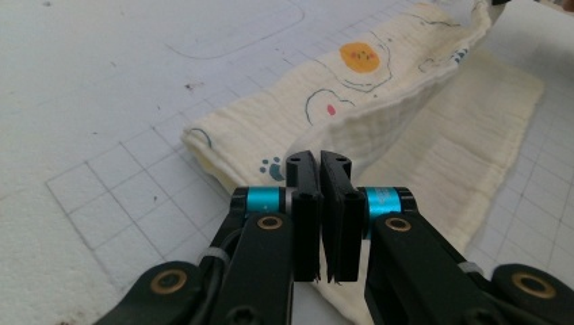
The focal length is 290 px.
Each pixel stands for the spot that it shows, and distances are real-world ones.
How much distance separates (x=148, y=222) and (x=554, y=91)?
35.5 cm

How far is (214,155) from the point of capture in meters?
0.160

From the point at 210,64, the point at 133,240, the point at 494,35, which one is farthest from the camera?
the point at 494,35

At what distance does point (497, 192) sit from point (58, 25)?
0.338 m

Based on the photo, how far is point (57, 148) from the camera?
6.25 inches

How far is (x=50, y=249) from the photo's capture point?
0.419 feet

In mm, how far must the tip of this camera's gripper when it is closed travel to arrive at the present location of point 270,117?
84

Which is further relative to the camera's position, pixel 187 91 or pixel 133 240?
pixel 187 91

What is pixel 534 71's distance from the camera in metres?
0.290

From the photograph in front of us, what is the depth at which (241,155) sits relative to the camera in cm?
15.8

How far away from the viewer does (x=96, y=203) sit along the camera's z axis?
0.143 m

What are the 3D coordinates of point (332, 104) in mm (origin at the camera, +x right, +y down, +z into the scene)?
(32, -41, 209)

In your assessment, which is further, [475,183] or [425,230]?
[475,183]

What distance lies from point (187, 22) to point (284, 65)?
0.318ft

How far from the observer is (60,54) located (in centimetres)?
20.5

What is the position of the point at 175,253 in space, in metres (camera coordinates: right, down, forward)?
(-0.051, 0.042, 0.134)

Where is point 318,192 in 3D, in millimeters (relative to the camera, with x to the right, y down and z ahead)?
(9, 9, 83)

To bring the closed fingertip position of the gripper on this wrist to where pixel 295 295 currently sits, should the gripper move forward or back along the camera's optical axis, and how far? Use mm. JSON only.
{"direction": "forward", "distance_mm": 18}

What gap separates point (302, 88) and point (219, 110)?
6.4cm

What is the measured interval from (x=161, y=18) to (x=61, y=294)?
0.223m

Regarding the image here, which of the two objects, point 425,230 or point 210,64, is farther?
point 210,64

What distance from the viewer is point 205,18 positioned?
0.856 ft

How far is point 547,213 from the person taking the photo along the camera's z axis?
0.182 meters

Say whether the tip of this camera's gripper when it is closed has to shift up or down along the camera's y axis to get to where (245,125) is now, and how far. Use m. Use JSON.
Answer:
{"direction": "up", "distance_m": 0.030}

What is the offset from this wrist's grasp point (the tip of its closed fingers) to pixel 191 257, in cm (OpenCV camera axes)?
(-5.4, 3.6, 2.1)

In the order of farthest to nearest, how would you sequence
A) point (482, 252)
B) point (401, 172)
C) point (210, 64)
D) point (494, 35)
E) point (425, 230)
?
point (494, 35) > point (210, 64) > point (401, 172) > point (482, 252) > point (425, 230)

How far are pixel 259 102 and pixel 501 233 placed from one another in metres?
0.167
